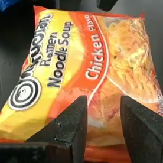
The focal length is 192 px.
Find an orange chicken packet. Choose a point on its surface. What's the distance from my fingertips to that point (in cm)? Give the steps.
Where the fingertips would meet: pixel (104, 103), depth: about 11.0 cm
Orange chicken packet: pixel (91, 74), depth: about 12.0 cm
Ahead = object depth - fingertip depth = 12.0 - 11.0 = 1.0 cm
Right of the fingertips: about -0.7 cm
Down from the fingertips: about -1.6 cm
Distance = sqrt(ahead^2 + right^2 + down^2) = sqrt(1.0^2 + (-0.7)^2 + (-1.6)^2) = 2.0 cm
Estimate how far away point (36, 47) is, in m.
0.141
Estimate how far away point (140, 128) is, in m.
0.075
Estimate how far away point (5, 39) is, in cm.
20.8
